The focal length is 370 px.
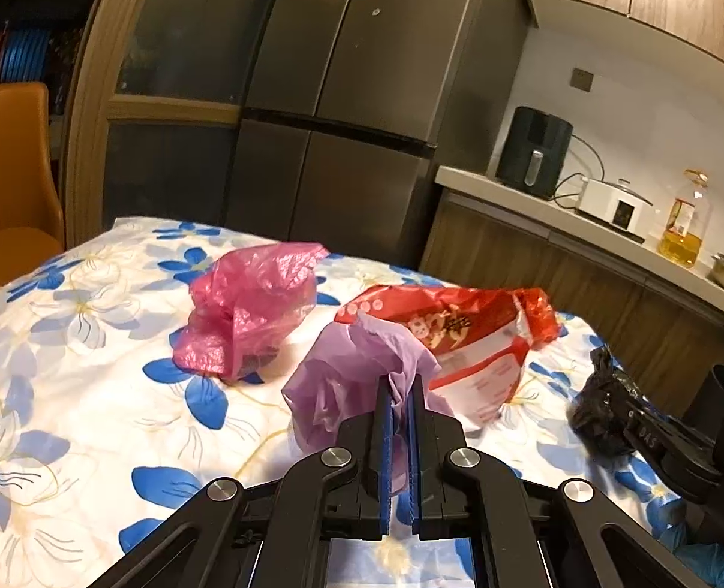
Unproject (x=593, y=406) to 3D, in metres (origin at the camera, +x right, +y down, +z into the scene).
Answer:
(0.193, 0.096, 0.253)

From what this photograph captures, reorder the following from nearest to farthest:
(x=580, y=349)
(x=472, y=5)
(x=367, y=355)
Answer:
(x=367, y=355) < (x=580, y=349) < (x=472, y=5)

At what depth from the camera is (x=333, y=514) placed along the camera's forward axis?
0.065 meters

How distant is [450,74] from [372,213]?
0.421m

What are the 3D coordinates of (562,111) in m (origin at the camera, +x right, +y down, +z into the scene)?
(0.779, -0.739, 1.168)

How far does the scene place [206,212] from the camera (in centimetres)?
129.4

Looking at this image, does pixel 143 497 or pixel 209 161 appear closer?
pixel 143 497

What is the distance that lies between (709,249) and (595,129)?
68.8cm

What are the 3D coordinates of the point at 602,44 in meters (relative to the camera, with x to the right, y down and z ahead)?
(0.929, -1.022, 0.970)

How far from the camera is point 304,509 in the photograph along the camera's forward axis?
0.203ft

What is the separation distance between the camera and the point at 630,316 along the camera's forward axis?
774mm

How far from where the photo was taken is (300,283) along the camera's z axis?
0.233 metres

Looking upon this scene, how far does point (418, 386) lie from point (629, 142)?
1.519 m

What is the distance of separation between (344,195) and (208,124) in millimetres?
603

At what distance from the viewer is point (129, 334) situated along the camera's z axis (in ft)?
0.814

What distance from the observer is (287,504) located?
0.063 metres

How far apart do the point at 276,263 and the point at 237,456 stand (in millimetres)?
124

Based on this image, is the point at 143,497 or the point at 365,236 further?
the point at 365,236

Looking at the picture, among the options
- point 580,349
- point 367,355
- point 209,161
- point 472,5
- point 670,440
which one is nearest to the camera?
point 367,355

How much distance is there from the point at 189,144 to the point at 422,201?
81.7 centimetres

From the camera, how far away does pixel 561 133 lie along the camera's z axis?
3.428 feet

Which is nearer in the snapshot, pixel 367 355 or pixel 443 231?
pixel 367 355

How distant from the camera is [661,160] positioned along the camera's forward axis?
0.998 m
